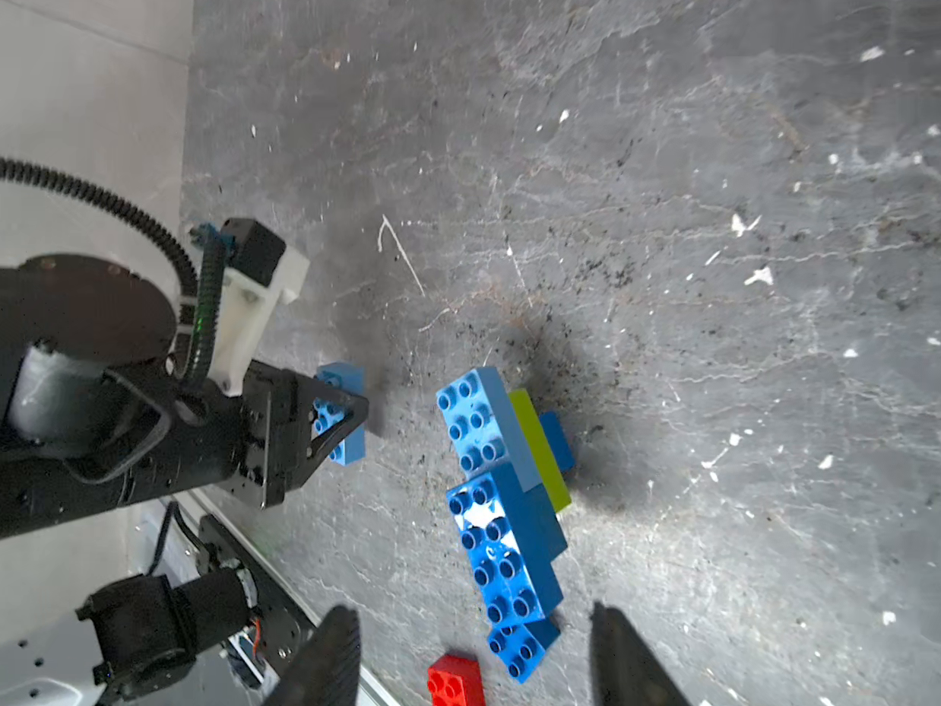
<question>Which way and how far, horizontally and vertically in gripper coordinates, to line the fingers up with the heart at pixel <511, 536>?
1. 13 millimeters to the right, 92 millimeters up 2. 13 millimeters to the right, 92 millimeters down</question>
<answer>2. 13 millimeters to the right, 92 millimeters down</answer>
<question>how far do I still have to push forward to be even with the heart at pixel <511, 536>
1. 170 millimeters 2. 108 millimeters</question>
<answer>2. 108 millimeters</answer>
